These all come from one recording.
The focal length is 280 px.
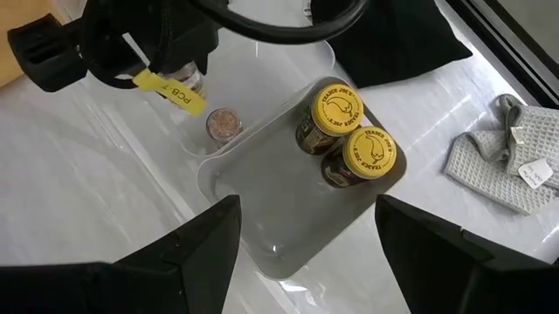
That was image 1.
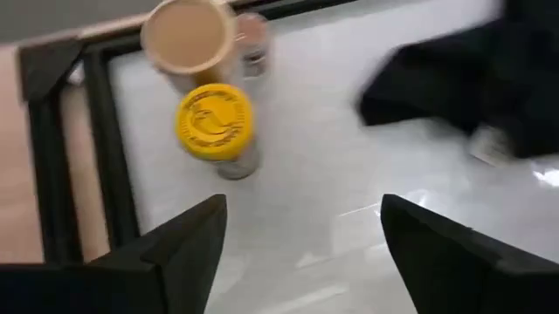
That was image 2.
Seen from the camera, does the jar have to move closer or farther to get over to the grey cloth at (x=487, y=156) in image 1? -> farther
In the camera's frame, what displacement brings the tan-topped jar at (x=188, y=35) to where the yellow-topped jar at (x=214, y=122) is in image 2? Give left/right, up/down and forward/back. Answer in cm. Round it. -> 2 right / 6 down / 1 back
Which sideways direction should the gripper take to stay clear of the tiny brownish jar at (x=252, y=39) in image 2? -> right
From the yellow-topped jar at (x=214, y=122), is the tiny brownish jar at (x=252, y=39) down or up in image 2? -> up
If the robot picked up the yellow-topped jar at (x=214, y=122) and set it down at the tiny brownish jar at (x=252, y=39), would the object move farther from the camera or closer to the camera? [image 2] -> farther
